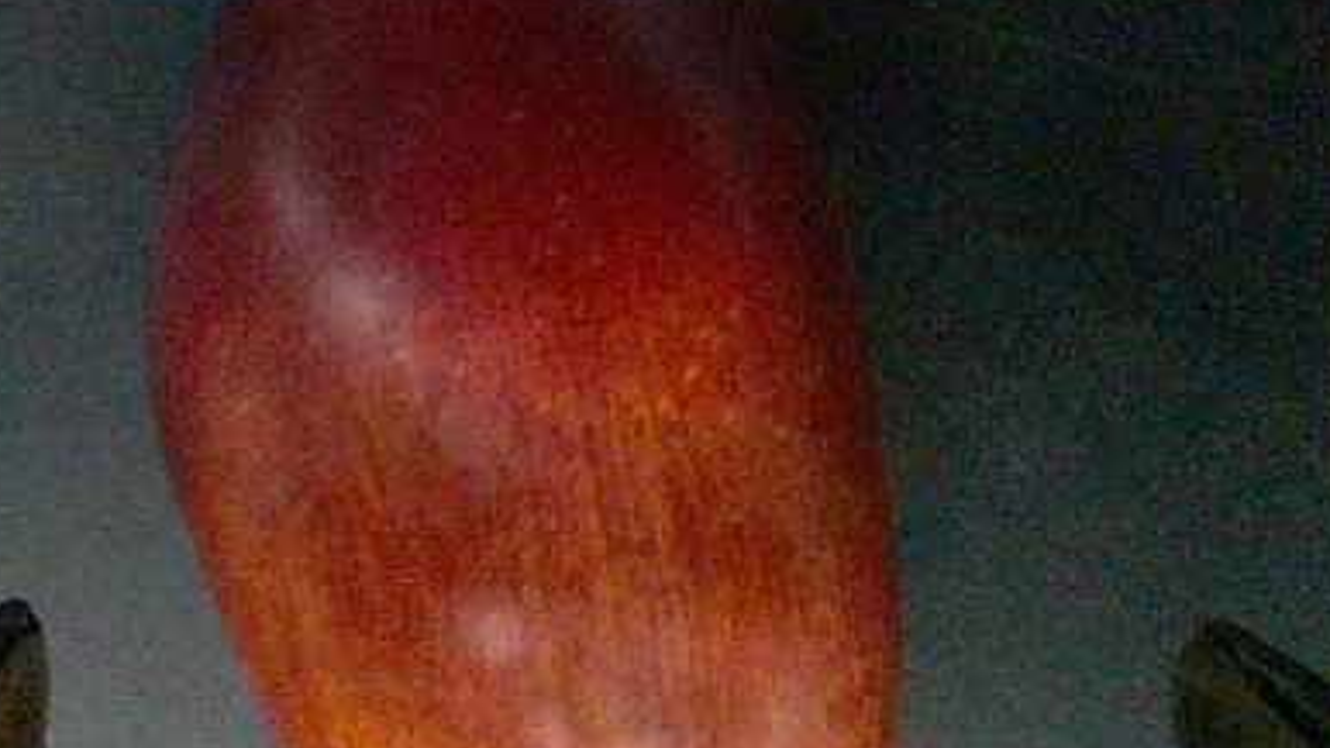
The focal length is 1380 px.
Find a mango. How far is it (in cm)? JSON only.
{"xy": [515, 480], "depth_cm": 9.7}
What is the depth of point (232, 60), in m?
0.113
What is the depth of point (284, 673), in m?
0.109
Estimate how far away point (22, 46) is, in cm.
15.5
